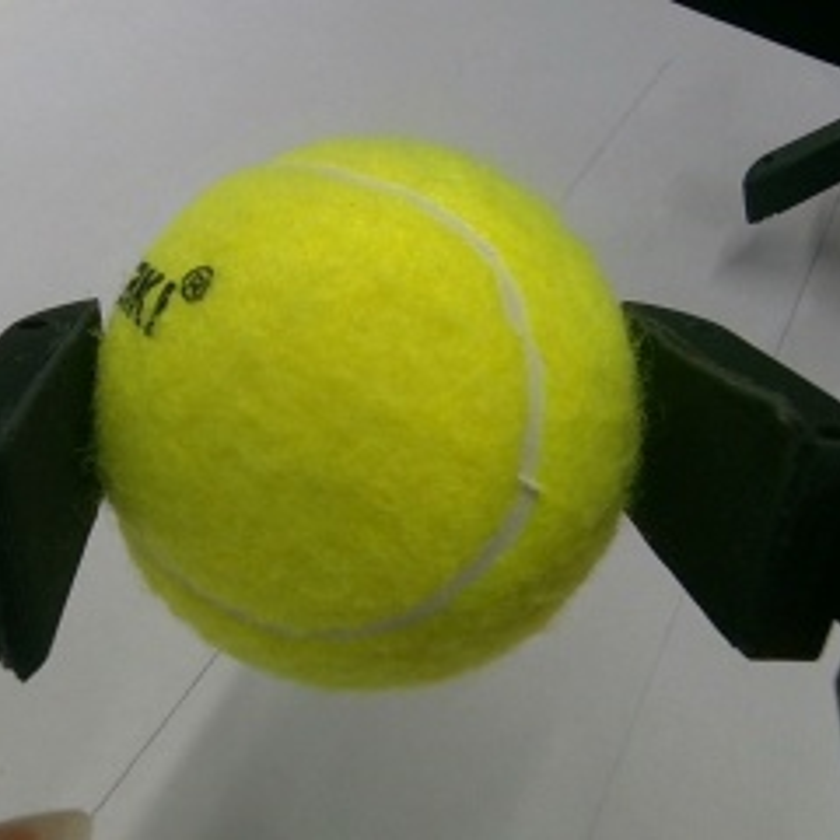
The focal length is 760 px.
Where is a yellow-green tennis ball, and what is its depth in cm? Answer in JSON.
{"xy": [365, 383], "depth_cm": 6.2}
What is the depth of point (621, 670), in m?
0.193
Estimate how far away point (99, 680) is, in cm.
17.6
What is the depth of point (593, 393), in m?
0.069
